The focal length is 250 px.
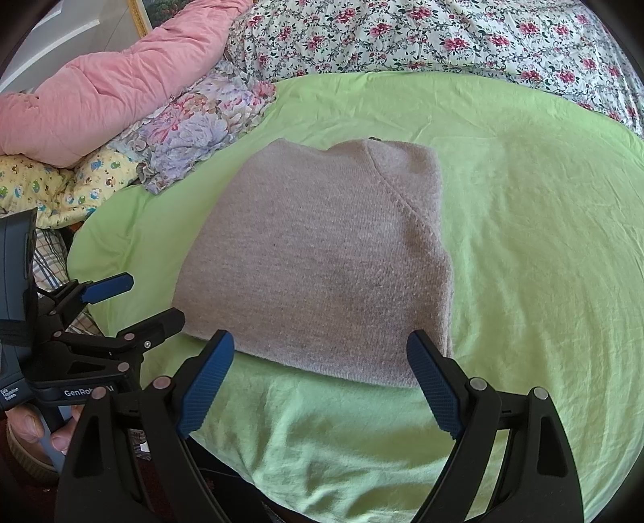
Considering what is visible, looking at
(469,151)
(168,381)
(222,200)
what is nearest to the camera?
(168,381)

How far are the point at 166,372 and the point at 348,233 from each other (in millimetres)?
212

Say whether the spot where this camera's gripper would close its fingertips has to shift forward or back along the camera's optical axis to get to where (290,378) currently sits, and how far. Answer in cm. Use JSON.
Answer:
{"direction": "forward", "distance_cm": 2.4}

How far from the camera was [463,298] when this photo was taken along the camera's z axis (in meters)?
0.17

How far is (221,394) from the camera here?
0.16 metres

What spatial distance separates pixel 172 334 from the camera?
146 millimetres

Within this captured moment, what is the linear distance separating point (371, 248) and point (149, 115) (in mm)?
675

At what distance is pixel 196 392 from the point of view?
0.07 m

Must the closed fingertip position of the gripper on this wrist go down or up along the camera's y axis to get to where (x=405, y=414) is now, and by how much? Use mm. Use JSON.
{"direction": "down", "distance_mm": 57}

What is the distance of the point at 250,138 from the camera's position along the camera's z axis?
0.54m

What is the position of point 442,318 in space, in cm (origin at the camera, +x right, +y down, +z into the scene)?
(6.8, 3.0, 12.1)

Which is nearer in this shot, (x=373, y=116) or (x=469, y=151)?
(x=469, y=151)

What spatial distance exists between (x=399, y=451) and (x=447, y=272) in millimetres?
114

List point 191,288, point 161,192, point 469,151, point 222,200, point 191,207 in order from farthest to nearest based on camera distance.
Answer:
point 161,192
point 191,207
point 469,151
point 222,200
point 191,288

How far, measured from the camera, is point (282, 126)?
0.52 metres

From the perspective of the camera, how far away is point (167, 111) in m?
0.46

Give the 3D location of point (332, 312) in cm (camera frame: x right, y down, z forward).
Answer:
(0.8, 3.0, 15.0)

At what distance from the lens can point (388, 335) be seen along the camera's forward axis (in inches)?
5.27

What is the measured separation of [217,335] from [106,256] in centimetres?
44.6

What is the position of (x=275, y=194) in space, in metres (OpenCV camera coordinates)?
(-0.036, -0.058, 0.200)

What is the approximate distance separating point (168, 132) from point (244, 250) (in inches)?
20.70

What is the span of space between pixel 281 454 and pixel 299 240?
0.15 m

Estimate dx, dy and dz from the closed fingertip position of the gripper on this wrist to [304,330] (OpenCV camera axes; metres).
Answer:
(-0.010, 0.005, 0.018)

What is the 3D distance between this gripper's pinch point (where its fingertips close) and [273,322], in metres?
0.04

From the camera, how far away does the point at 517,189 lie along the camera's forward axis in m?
0.22

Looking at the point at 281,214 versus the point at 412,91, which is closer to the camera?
the point at 281,214

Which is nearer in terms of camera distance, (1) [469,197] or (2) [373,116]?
(1) [469,197]
